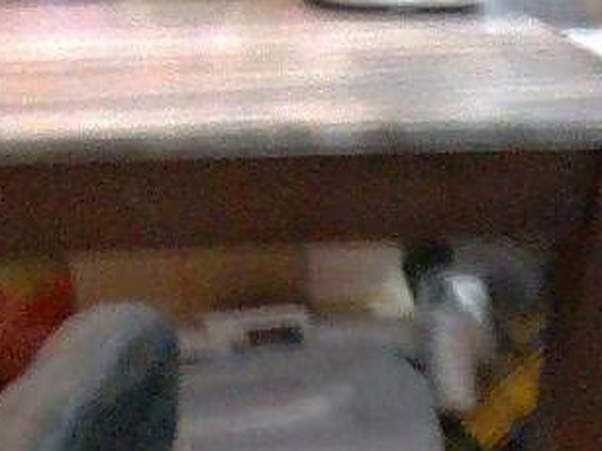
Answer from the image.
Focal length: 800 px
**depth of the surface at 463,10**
33.8 inches

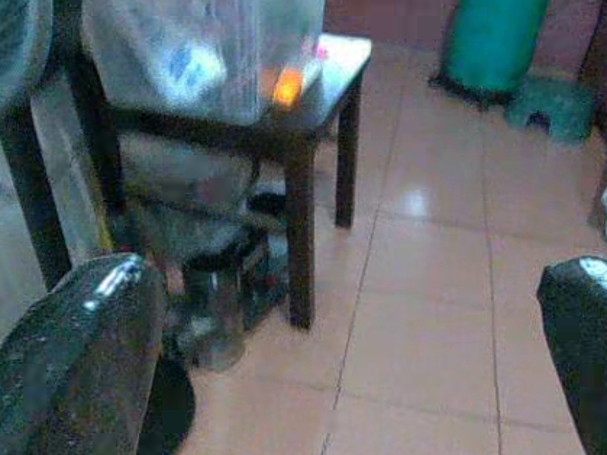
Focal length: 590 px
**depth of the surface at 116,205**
39.6 inches

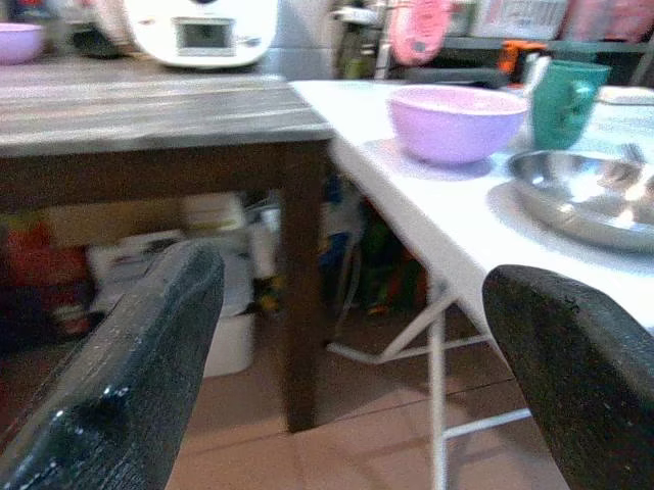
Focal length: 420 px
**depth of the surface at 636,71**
41.6 inches

